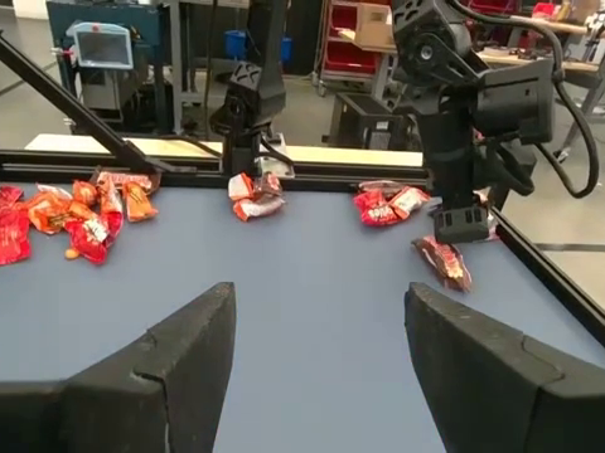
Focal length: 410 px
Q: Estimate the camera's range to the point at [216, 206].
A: Roughly 56.3 centimeters.
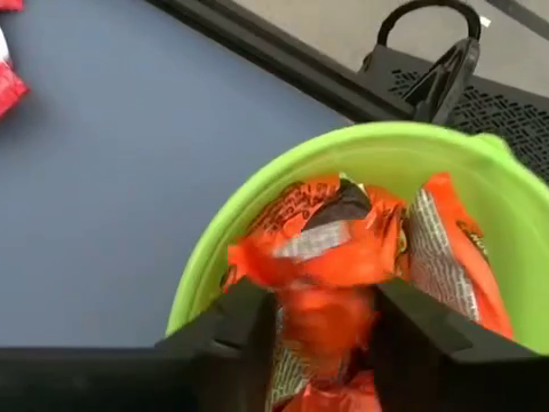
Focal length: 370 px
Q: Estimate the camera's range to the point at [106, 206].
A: Roughly 21.1 centimeters.
